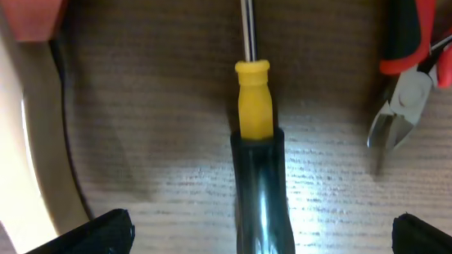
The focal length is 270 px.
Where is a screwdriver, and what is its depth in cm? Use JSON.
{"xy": [255, 107], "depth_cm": 8.5}
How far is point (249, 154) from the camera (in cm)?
8.7
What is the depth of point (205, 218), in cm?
11.4
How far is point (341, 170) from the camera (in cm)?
10.8
